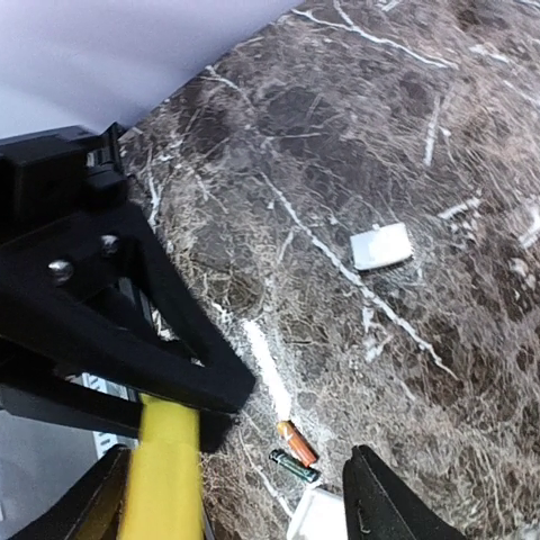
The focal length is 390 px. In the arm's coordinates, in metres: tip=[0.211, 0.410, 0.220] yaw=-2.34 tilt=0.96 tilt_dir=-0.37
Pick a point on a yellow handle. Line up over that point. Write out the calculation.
Yellow handle: pixel (162, 506)
Going straight down, the gripper lands at: (378, 436)
Offset right in the image: about -0.007 m
Offset up in the image: about -0.008 m
Image right, in the arm's axes = (cos(yaw), sin(yaw)) = (cos(-2.34), sin(-2.34)) = (-0.696, -0.718)
Image up, in the arm's axes = (-sin(yaw), cos(yaw)) = (0.718, -0.696)
Move = offset right * image right + offset up * image up = -0.007 * (-0.696, -0.718) + (-0.008) * (0.718, -0.696) = (-0.001, 0.011) m
Target = tip + move = (0.211, 0.410) + (-0.001, 0.011) = (0.210, 0.421) m
Distance to move = sqrt((-0.001)^2 + 0.011^2) = 0.011 m
Lined up already (within 0.02 m)? 0.011 < 0.02, so yes
